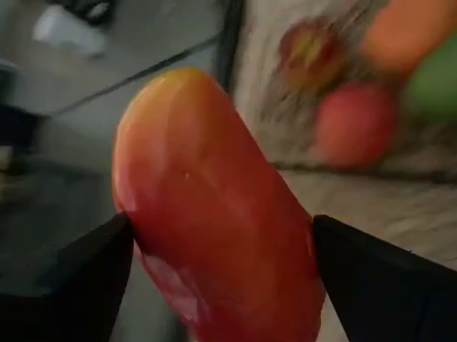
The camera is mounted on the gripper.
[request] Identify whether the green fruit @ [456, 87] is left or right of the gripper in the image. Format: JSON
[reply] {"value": "right"}
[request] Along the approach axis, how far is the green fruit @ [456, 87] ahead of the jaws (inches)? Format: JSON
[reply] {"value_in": 5}
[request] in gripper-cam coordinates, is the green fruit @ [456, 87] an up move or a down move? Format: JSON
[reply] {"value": "up"}
